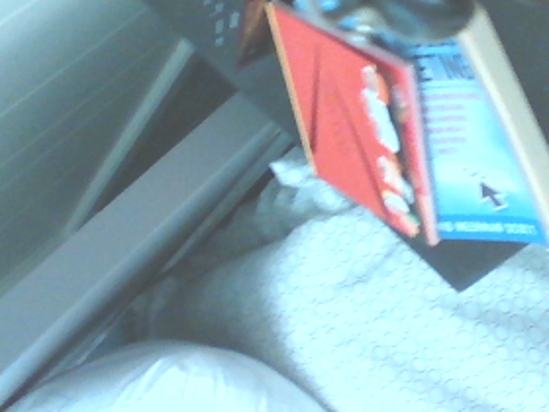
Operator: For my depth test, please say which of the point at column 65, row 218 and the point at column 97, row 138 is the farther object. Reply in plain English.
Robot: The point at column 65, row 218 is the more distant one.
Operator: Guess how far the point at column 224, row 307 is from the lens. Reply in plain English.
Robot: It's 1.21 m away.
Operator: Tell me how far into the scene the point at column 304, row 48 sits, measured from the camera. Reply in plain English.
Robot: 0.86 m or so.
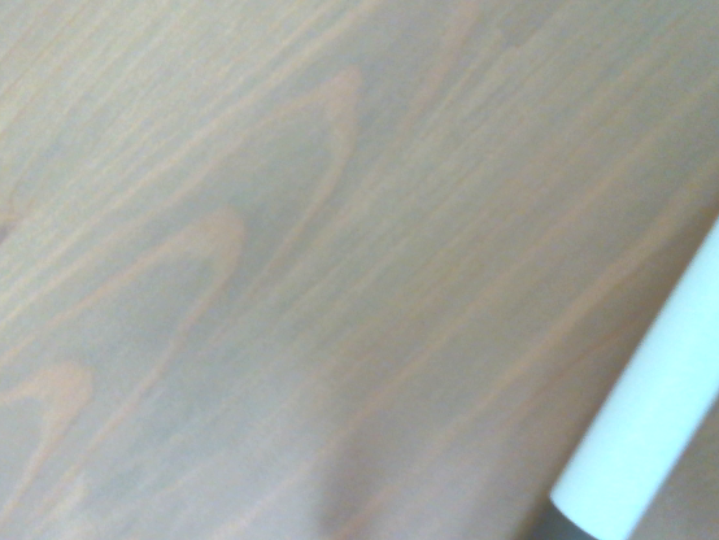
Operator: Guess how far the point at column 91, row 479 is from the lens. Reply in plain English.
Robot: It's 0.16 m away.
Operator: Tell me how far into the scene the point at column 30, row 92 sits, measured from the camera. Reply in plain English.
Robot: 0.16 m or so.
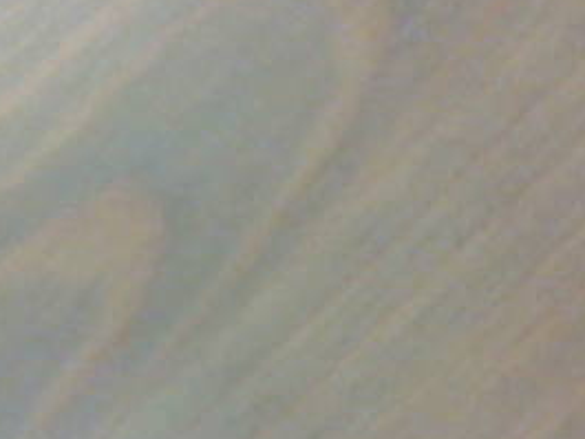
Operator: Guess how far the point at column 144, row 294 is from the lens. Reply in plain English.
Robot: It's 0.14 m away.
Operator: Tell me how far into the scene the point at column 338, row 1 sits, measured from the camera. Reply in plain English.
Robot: 0.13 m or so.
